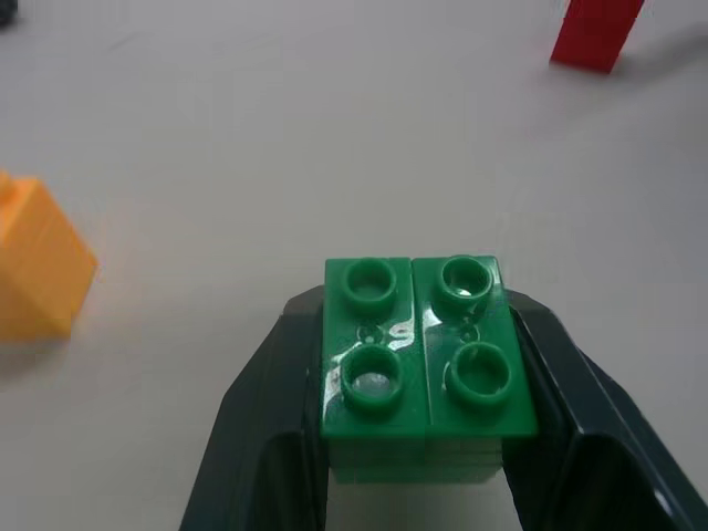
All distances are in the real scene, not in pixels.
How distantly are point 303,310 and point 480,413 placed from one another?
0.04 m

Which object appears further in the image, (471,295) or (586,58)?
(586,58)

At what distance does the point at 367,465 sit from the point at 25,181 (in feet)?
0.40

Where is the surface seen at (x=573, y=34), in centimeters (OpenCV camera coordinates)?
(11.3, -12.0, 22.2)

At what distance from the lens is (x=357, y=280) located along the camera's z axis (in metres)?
0.08

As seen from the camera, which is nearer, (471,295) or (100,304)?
(471,295)

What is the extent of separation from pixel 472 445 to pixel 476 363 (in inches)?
0.49

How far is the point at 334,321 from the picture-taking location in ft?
0.25

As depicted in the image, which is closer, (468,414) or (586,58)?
(468,414)

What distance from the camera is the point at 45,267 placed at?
12.7 cm

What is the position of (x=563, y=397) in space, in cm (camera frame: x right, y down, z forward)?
(2.9, 1.8, 6.0)

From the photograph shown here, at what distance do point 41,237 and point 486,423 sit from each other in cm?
12.9

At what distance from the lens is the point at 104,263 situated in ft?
0.52

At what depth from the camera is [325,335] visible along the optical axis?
0.07 m

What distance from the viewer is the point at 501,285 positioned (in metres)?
0.08

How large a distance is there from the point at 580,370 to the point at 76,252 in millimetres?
147

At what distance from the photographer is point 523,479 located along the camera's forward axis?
69 mm

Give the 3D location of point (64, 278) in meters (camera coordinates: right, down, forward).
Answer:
(-0.090, 0.003, 0.135)

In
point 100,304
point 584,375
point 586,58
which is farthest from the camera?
point 586,58

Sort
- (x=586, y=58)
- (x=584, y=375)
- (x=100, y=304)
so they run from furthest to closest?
(x=586, y=58)
(x=100, y=304)
(x=584, y=375)

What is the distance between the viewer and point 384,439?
6.5cm

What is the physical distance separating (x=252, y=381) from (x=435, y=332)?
0.03 metres

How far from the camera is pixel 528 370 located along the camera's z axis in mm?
69
